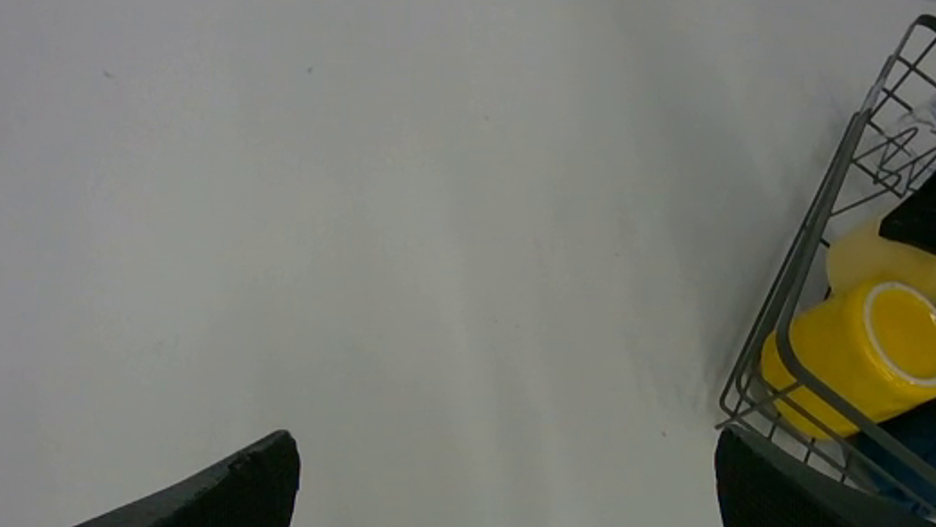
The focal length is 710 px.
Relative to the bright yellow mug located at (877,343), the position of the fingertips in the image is lower.
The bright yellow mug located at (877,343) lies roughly 34 centimetres from the fingertips.
